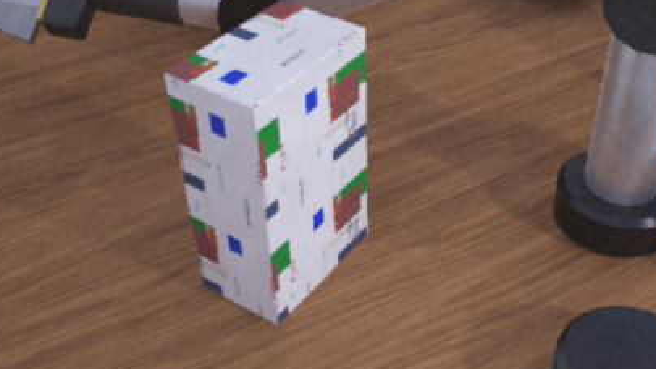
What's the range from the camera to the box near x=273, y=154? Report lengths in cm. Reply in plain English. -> From the look of it, the box near x=273, y=154 is 45.3 centimeters from the camera.
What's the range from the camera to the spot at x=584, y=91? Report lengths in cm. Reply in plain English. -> From the look of it, the spot at x=584, y=91 is 71.4 centimeters from the camera.
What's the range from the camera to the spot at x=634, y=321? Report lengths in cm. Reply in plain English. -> From the look of it, the spot at x=634, y=321 is 47.0 centimeters from the camera.
